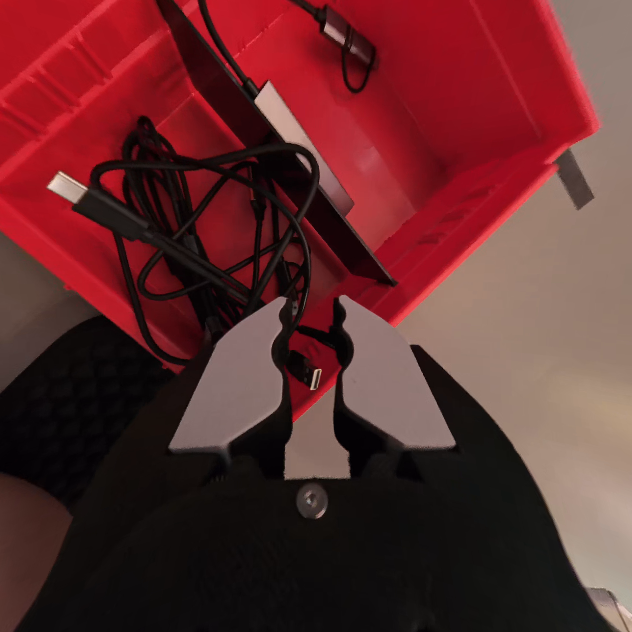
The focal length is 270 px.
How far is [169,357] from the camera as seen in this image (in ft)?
0.55

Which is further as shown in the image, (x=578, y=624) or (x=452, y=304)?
(x=452, y=304)

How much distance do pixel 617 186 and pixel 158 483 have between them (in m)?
0.46

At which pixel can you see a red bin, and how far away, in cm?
(444, 102), 20.4 cm

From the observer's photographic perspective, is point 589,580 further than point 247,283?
Yes

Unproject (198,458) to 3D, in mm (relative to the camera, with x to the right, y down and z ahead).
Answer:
(-27, 33, 61)

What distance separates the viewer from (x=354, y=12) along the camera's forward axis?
203mm

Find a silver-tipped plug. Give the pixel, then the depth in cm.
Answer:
[313, 374], 14.4 cm

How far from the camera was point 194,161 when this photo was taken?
5.93 inches

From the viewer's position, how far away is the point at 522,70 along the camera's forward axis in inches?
6.24

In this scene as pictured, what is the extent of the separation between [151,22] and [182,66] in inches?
1.27

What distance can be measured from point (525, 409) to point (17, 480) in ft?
1.64

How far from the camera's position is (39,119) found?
5.45 inches

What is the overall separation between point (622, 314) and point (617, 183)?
15.5 cm

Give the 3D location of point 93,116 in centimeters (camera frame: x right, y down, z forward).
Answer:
(-13.0, -11.6, 15.5)

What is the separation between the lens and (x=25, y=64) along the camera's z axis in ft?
0.39

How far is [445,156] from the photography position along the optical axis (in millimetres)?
237

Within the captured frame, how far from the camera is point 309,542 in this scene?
4.5 cm

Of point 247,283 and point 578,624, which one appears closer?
point 578,624

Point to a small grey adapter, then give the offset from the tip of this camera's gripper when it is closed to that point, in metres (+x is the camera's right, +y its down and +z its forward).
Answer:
[345,34], offset (0.023, -0.195, 0.044)
